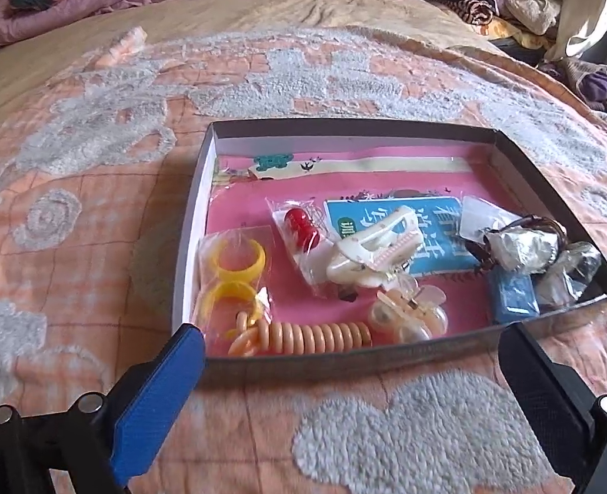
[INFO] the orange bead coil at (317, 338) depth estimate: 0.190 m.
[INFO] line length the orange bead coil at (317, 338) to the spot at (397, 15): 1.090 m.
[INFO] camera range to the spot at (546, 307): 0.206 m.
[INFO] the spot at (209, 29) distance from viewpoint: 0.712 m.
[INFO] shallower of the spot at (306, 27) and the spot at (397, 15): The spot at (306, 27).
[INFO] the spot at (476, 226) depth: 0.261 m.
